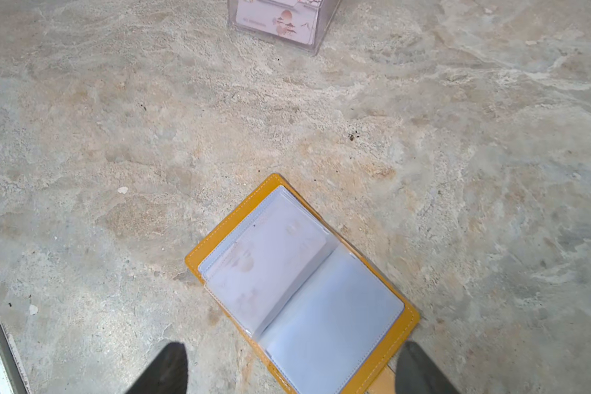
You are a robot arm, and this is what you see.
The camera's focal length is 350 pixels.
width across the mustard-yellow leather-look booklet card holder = 10.4 cm
